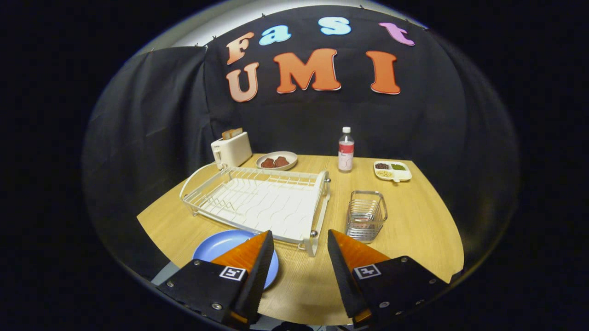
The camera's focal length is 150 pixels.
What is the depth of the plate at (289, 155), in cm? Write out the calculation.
Actual size ~ 19.2 cm
Edge pixels: (256, 160), (296, 160)
Size in pixels = 296 - 256 = 40 px
Depth = focal length * actual size / size in pixels = 150 * 19.2 / 40 = 72.0 cm
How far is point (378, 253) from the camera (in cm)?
8.2
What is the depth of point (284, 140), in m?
0.854
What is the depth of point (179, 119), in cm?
71.8
